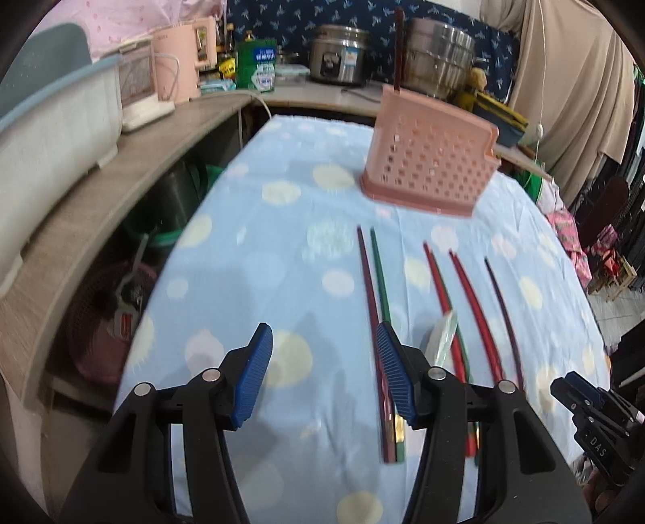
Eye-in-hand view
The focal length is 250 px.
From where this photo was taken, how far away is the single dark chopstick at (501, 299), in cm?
24 centimetres
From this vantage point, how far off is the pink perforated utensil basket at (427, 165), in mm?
273 millimetres
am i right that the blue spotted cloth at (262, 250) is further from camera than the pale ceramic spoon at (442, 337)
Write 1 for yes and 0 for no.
1
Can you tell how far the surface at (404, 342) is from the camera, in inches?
8 inches
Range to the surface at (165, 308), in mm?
190 millimetres
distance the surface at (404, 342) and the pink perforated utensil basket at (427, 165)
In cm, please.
21 centimetres
